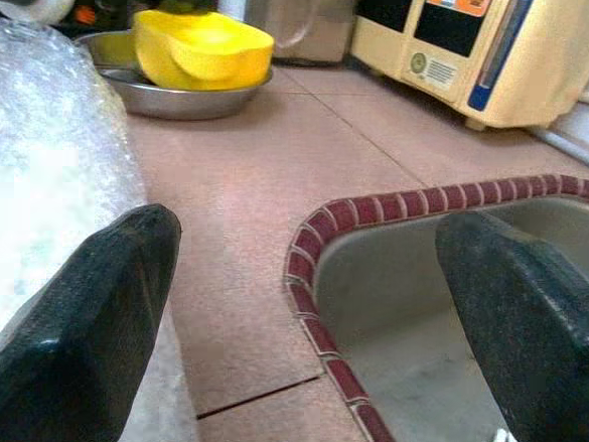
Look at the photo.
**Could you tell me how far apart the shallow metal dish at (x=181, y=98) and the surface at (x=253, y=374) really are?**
20.0 cm

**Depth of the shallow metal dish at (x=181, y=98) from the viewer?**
27.3 cm

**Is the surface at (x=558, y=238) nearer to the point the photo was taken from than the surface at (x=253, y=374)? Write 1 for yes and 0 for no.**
0

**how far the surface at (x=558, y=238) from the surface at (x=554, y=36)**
16.2 cm

